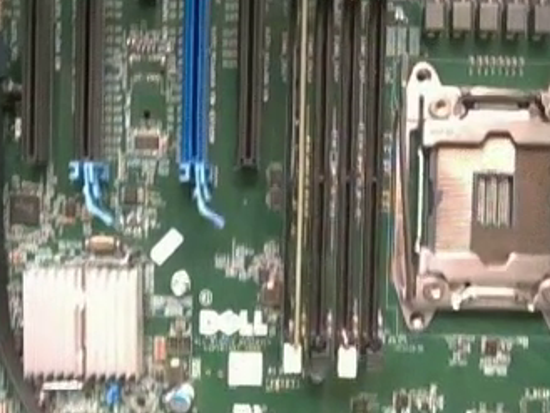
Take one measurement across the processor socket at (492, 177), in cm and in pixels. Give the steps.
Actual span: about 8.5 cm
Endpoints: (491, 307), (493, 87)
Apparent span = sqrt((493 - 491)^2 + (307 - 87)^2) = 220 px
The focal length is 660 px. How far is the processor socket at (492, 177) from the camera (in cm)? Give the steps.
Distance = focal length * actual span / apparent span = 660 * 8.5 / 220 = 25.5 cm
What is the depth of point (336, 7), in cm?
25.3
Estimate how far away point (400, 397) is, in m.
0.261
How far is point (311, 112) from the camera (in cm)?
25.4
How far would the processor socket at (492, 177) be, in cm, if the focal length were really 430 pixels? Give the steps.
Distance = focal length * actual span / apparent span = 430 * 8.5 / 220 = 16.6 cm
